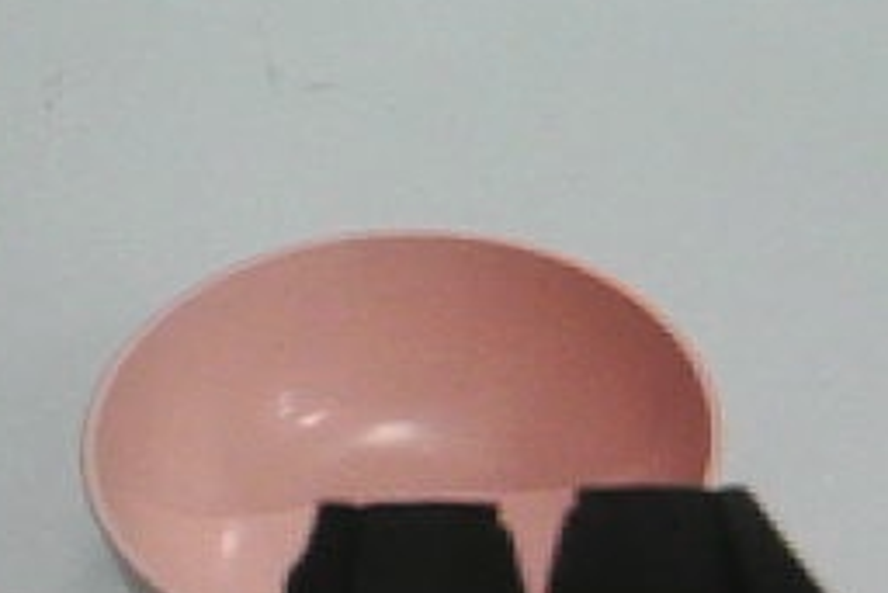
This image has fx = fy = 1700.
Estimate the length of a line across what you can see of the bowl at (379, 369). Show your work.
Physical span ≈ 13.3 cm
Edges: (92, 499), (703, 367)
Span in the image = √((703 - 92)² + (499 - 367)²) = 625 px
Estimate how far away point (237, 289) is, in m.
0.394
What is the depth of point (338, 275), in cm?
40.6
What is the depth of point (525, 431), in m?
0.410
